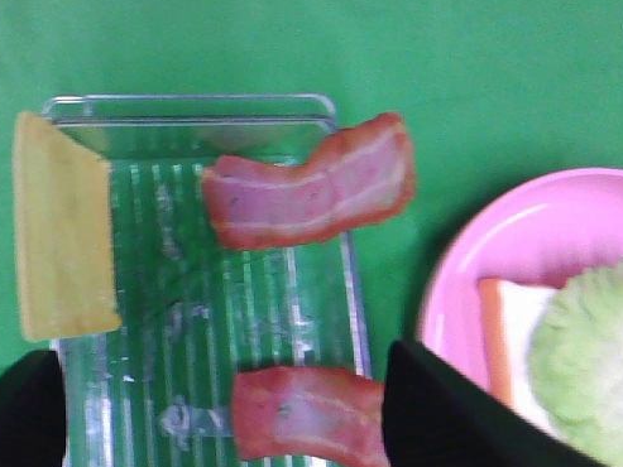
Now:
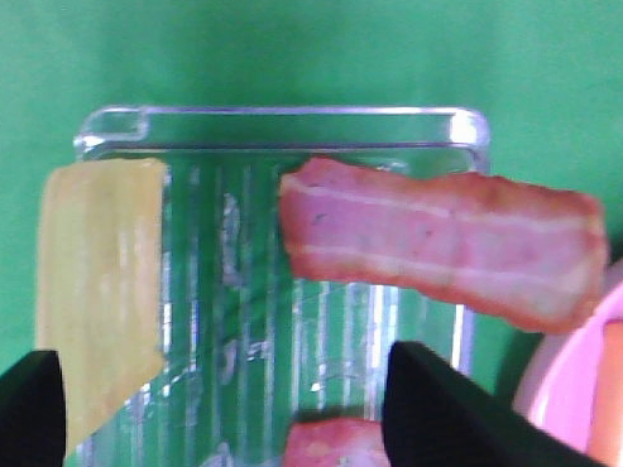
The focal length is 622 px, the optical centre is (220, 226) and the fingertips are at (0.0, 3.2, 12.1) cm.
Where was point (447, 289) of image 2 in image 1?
[332, 226]
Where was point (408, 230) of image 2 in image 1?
[301, 200]
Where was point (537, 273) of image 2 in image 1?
[379, 180]
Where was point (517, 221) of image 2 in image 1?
[359, 152]
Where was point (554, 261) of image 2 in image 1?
[385, 166]
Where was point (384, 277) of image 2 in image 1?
[290, 239]
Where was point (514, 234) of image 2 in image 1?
[360, 162]
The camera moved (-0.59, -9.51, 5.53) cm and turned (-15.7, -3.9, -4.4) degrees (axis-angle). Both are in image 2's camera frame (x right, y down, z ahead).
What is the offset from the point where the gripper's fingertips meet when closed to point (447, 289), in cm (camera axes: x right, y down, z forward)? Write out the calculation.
In image 1: (332, 226)
Lens distortion: small
Without the rotation = (332, 226) rotated by (15.7, 3.9, 4.4) degrees = (388, 61)
Disparity in y = 61 - 289 = -228 px
Pixels from centre = 61 - 226 = -165 px
Depth = (focal length * move down - pixels from centre * move ahead) / disparity = (622 * (-9.51) - (-165) * 5.53) / (-228) = (-5915.22 - (-912.45)) / (-228) = -5002.77 / (-228) = 21.9 cm
Right of the camera = (x - centre x) * depth / focal length = (447 - 220) * 21.9 / 622 = 8.0 cm
Down from the camera = (y - centre y) * depth / focal length = (289 - 226) * 21.9 / 622 = 2.2 cm
Offset = (right, down, depth) - fingertips = (8.0, 2.2, 21.9) - (0.0, 3.2, 12.1) = (8.0, -1.0, 9.8) cm
Is that point where the fingertips would close? no
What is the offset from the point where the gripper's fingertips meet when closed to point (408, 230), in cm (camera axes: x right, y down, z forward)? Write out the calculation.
In image 1: (301, 200)
Lens distortion: small
Without the rotation = (301, 200) rotated by (15.7, 3.9, 4.4) degrees = (359, 30)
Disparity in y = 30 - 230 = -200 px
Pixels from centre = 30 - 226 = -196 px
Depth = (focal length * move down - pixels from centre * move ahead) / disparity = (622 * (-9.51) - (-196) * 5.53) / (-200) = (-5915.22 - (-1083.88)) / (-200) = -4831.34 / (-200) = 24.2 cm
Right of the camera = (x - centre x) * depth / focal length = (408 - 220) * 24.2 / 622 = 7.3 cm
Down from the camera = (y - centre y) * depth / focal length = (230 - 226) * 24.2 / 622 = 0.2 cm
Offset = (right, down, depth) - fingertips = (7.3, 0.2, 24.2) - (0.0, 3.2, 12.1) = (7.3, -3.0, 12.1) cm
Is that point where the fingertips would close? no
